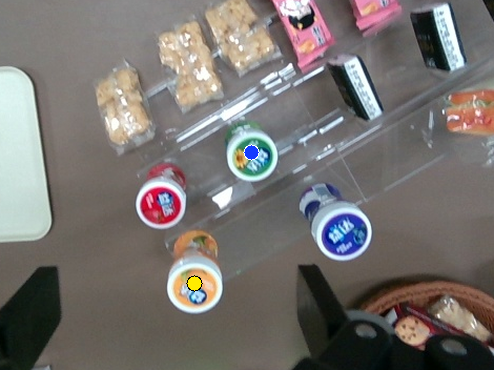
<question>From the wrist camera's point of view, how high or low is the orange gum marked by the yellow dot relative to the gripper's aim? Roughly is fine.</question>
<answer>Down by 5 inches.</answer>
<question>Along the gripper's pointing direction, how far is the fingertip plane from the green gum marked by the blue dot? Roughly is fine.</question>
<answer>11 inches.</answer>
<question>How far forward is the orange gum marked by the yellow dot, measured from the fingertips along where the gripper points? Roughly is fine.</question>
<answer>9 inches.</answer>
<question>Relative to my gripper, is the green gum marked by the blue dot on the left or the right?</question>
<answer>Right.</answer>
